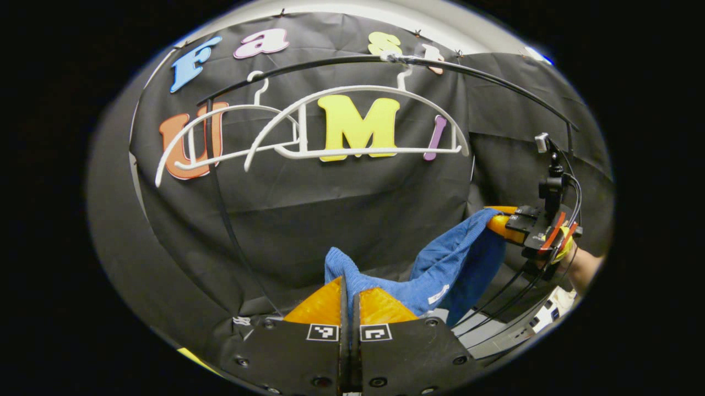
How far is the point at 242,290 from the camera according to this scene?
719mm

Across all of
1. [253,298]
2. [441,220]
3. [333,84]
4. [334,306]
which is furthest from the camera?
[441,220]

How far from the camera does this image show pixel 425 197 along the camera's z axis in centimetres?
87.6

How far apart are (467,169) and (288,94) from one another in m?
1.086

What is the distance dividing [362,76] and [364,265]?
3.454 feet

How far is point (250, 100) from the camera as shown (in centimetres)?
41.7

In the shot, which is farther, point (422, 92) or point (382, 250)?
point (382, 250)

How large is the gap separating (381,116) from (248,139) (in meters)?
0.515

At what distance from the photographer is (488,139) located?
701mm

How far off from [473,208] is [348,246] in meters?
0.864

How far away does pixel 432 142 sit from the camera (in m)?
0.772

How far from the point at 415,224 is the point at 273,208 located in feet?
2.397

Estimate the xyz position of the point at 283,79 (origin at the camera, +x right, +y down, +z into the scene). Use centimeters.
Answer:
(-22.8, -48.0, 42.4)

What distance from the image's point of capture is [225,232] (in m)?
0.566

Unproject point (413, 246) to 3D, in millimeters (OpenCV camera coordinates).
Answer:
(391, 306, 1012)

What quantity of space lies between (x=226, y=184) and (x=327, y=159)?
0.383 meters

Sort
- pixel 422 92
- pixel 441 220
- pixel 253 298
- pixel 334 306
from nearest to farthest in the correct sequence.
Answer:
1. pixel 334 306
2. pixel 422 92
3. pixel 253 298
4. pixel 441 220

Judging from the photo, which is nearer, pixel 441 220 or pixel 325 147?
pixel 325 147

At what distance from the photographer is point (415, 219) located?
91.2cm

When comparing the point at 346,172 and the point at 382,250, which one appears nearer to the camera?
the point at 346,172

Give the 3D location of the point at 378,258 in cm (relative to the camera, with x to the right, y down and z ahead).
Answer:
(15.9, 35.6, 94.7)

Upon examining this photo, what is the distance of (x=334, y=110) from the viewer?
0.544 m

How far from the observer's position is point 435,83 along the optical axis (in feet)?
2.028
